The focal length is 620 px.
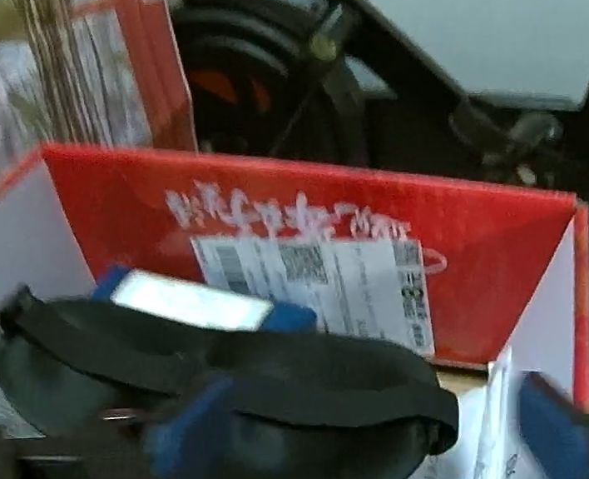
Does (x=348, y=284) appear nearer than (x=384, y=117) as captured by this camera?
Yes

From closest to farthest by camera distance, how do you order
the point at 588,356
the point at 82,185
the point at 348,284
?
the point at 588,356 < the point at 348,284 < the point at 82,185

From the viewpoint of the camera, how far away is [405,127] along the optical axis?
88.9 centimetres

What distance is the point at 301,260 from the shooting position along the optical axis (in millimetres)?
317

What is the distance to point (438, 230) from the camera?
0.278 m

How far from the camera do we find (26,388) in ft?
0.906

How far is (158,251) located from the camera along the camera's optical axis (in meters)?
0.352

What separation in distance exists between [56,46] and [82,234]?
1.157 feet

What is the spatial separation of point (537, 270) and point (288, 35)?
660 millimetres

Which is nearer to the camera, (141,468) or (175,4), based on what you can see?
(141,468)

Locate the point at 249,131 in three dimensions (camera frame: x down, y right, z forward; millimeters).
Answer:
(-167, -72, 955)

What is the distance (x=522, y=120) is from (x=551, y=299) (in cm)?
47.3

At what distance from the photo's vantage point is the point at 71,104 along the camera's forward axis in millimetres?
666

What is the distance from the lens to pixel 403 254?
29.2 centimetres

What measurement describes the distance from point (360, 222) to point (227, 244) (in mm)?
78

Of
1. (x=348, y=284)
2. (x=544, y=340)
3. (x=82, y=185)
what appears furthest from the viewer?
(x=82, y=185)

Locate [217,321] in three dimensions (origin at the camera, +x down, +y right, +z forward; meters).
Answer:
(0.041, -0.039, 0.310)

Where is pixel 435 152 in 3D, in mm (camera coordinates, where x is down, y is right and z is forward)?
(-129, 206, 895)

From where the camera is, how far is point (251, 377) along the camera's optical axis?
270 millimetres

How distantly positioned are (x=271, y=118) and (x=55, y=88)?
0.367 metres

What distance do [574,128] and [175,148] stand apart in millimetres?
548

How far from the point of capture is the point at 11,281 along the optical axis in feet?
1.068

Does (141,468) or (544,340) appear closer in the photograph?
(141,468)
